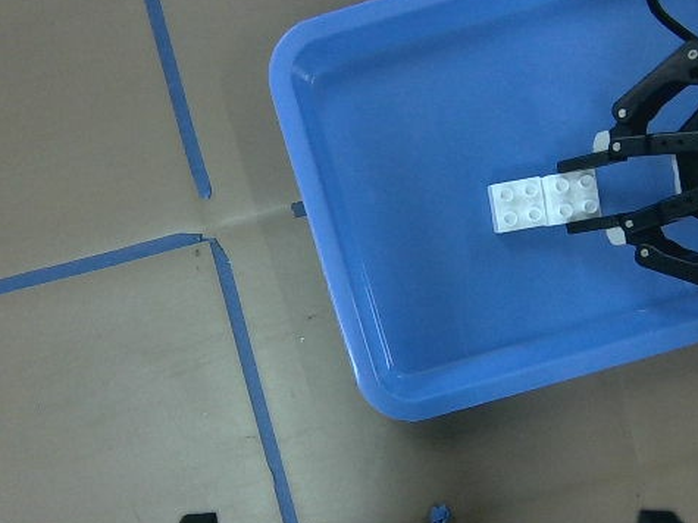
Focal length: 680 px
Seen from the camera, the surface at (426, 49) lies at a depth of 458 mm.
The camera's distance to the surface at (315, 153) comes out to 442 mm.
The surface at (335, 177) appears at a camera distance of 464 mm.
The surface at (316, 519) is at a depth of 477 mm.
From the viewpoint of this photo, the surface at (694, 340) is 430 mm away.
The camera depth at the surface at (47, 268) is 480 mm.
From the lens, the surface at (515, 404) is about 466 mm away.
